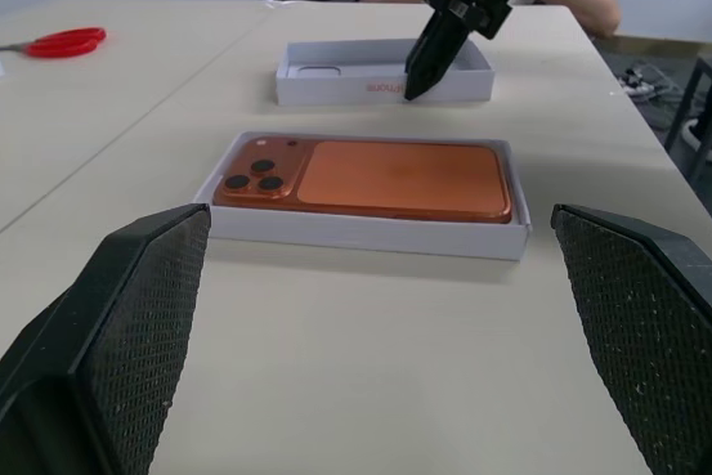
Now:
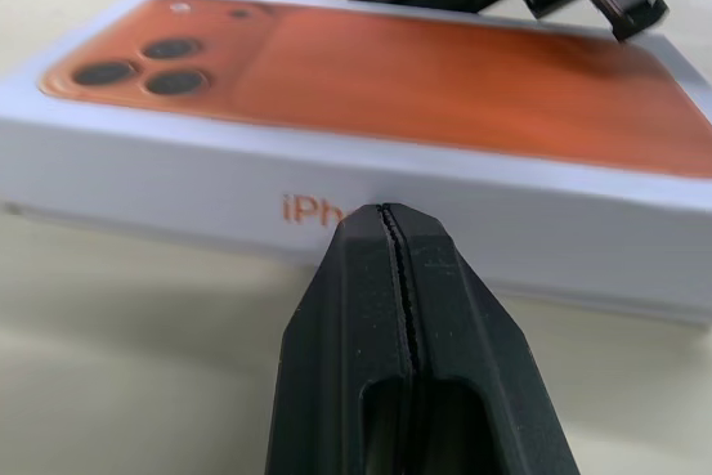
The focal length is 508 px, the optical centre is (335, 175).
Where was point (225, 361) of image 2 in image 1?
[316, 257]
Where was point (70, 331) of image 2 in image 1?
[248, 254]
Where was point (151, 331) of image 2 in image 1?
[282, 251]
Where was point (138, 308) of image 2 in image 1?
[274, 244]
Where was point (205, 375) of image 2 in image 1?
[309, 262]
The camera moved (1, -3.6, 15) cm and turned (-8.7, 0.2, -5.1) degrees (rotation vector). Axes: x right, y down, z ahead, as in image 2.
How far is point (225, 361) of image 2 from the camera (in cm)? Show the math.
Same point in image 1: (316, 257)
Lens distortion: small
Corrected for the turn = (316, 257) rotated by (8.7, -0.2, 5.1) degrees = (311, 177)
Parallax in y = 177 - 361 = -184 px
Pixels from centre = 177 - 175 = 2 px
Depth = (focal length · move down - pixels from centre · move ahead) / parallax = (508 · (-3.6) - 2 · 15) / (-184) = (-1828.8 - 30) / (-184) = -1858.8 / (-184) = 10.1 cm
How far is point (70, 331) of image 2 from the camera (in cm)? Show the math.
Same point in image 1: (248, 254)
Lens distortion: small
Corrected for the turn = (248, 254) rotated by (8.7, -0.2, 5.1) degrees = (244, 168)
Parallax in x = 244 - 70 = 174 px
Pixels from centre = 244 - 335 = -91 px
Depth = (focal length · move right - pixels from centre · move ahead) / parallax = (508 · 1 - (-91) · 15) / 174 = (508 - (-1365)) / 174 = 1873 / 174 = 10.8 cm
